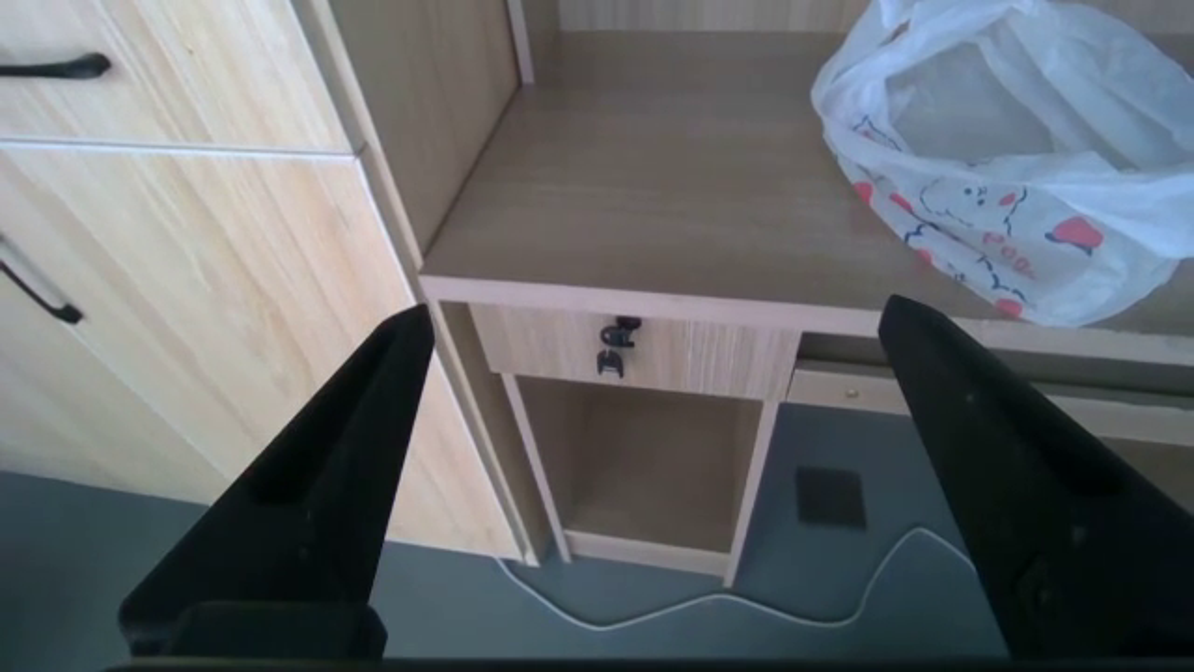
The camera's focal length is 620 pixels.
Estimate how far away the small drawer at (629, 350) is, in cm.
56.2
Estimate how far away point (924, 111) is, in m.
0.586
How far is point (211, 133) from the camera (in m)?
0.434
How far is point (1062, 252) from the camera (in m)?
0.403
